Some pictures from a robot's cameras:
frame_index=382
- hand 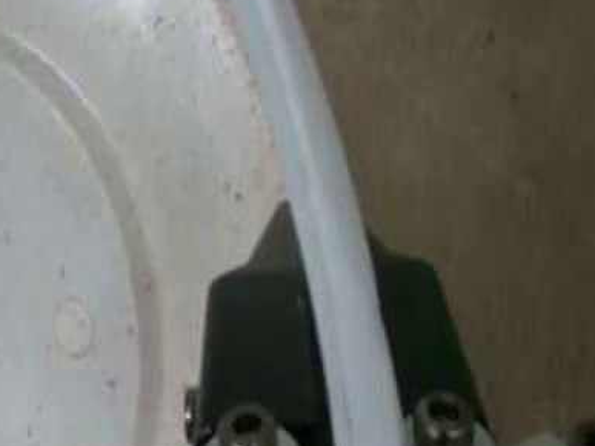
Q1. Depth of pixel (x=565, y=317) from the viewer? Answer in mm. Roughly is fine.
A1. Somewhere near 693 mm.

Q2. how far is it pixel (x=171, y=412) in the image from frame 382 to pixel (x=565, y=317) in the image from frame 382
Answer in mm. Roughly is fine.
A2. Estimated: 571 mm.

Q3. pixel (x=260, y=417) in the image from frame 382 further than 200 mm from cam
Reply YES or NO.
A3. NO

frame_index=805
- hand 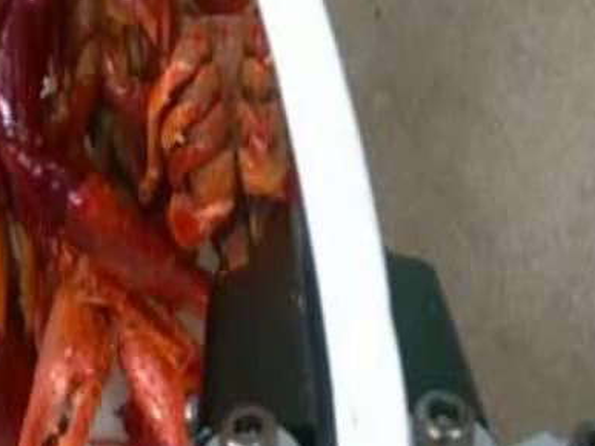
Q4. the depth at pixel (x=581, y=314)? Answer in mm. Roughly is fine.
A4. I'd say 701 mm.

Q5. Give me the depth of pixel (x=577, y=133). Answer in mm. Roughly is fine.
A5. Pixel (x=577, y=133) sits about 681 mm away.

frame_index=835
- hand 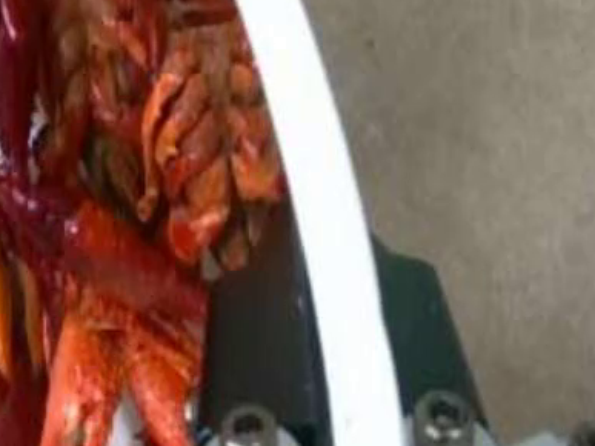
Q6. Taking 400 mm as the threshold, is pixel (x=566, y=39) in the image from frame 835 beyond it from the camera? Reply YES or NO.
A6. YES

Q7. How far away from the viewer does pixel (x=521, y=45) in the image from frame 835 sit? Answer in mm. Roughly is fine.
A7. The depth is 677 mm.

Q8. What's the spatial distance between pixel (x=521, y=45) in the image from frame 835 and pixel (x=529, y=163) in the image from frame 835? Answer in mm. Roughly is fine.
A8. Close to 80 mm.

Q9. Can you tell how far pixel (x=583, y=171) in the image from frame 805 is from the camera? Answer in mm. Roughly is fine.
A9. 684 mm from the camera.

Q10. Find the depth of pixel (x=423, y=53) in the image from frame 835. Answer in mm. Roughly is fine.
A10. Its depth is about 699 mm.

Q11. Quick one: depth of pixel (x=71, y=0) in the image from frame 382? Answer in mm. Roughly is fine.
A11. It's about 184 mm away.

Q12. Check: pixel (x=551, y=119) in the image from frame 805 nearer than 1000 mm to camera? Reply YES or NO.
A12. YES

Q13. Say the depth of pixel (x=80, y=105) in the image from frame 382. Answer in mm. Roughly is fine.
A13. Somewhere near 188 mm.

